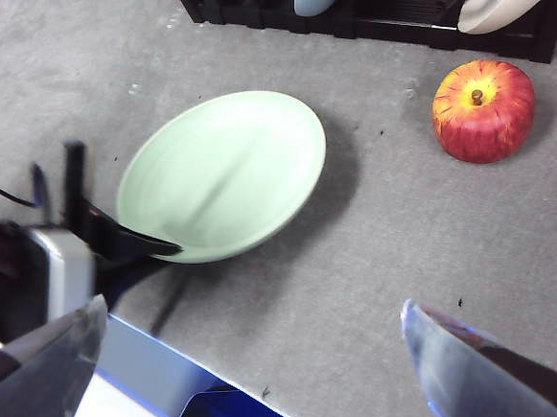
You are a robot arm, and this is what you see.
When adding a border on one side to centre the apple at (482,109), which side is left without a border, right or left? left
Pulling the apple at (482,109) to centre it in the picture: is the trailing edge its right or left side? right
